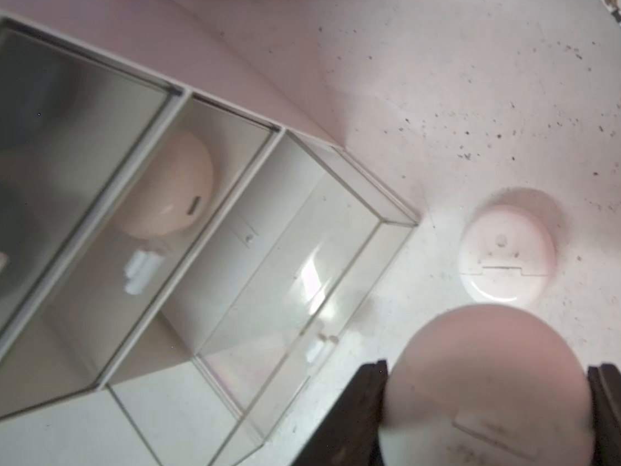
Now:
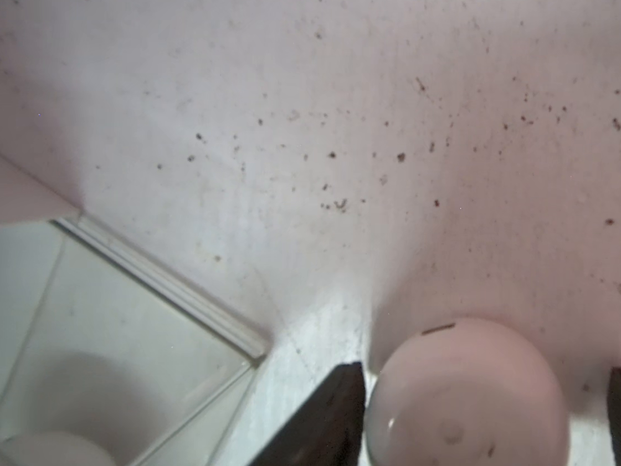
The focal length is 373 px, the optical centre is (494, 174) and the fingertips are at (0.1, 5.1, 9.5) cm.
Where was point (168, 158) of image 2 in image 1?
[390, 128]
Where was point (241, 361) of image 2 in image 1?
[404, 227]
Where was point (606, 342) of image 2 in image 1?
[591, 232]
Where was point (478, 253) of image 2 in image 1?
[530, 184]
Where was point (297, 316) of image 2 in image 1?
[436, 208]
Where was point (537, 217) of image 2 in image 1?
[560, 169]
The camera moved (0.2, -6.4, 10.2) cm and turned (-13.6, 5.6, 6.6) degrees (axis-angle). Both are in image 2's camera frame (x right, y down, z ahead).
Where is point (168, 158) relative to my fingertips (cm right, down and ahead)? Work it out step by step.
Match in image 1: (390, 128)
Lens distortion: small
Corrected for the turn = (390, 128) rotated by (13.6, -5.6, -6.6) degrees = (332, 46)
Shift in x = 332 - 168 = 164 px
Pixels from centre = 332 - 494 = -162 px
Depth = (focal length * move right - pixels from centre * move ahead) / shift = (373 * 0.2 - (-162) * 10.2) / 164 = (74.6 - (-1652.4)) / 164 = 1727 / 164 = 10.5 cm
Right of the camera = (x - centre x) * depth / focal length = (168 - 494) * 10.5 / 373 = -9.2 cm
Down from the camera = (y - centre y) * depth / focal length = (158 - 174) * 10.5 / 373 = -0.5 cm
Offset = (right, down, depth) - fingertips = (-9.2, -0.5, 10.5) - (0.1, 5.1, 9.5) = (-9.3, -5.6, 1.0) cm
If I closed now, would that point be between the fingertips? no
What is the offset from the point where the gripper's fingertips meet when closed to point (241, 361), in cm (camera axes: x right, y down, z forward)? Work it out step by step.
Match in image 1: (404, 227)
Lens distortion: small
Corrected for the turn = (404, 227) rotated by (13.6, -5.6, -6.6) degrees = (367, 151)
Shift in y = 151 - 361 = -210 px
Pixels from centre = 151 - 174 = -23 px
Depth = (focal length * move down - pixels from centre * move ahead) / shift = (373 * (-6.4) - (-23) * 10.2) / (-210) = (-2387.2 - (-234.6)) / (-210) = -2152.6 / (-210) = 10.3 cm
Right of the camera: about -7.0 cm
Down from the camera: about 4.8 cm
Offset = (right, down, depth) - fingertips = (-7.0, 4.8, 10.3) - (0.1, 5.1, 9.5) = (-7.1, -0.3, 0.8) cm
If I closed now, would that point be between the fingertips? no
